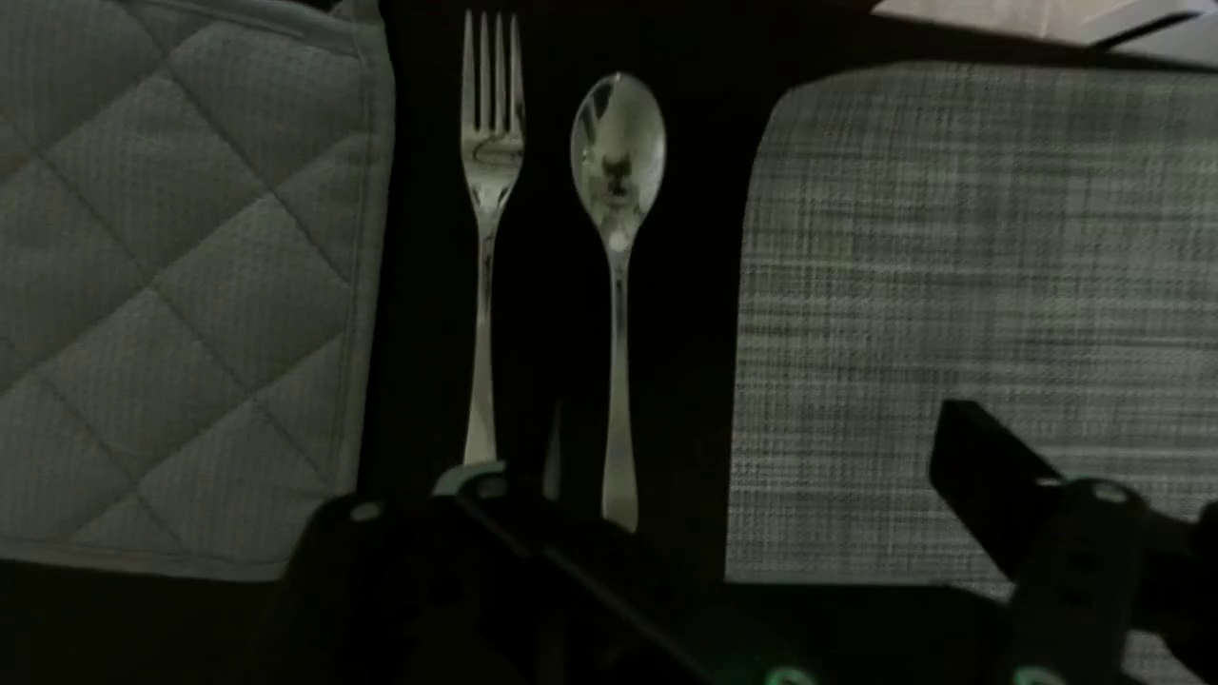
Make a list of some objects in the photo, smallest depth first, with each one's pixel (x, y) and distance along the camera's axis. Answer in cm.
- silver spoon: [618, 137]; 23.3 cm
- quilted gray pot holder: [193, 199]; 24.2 cm
- silver fork: [493, 141]; 24.6 cm
- quilted gray pot holder: [1038, 247]; 26.7 cm

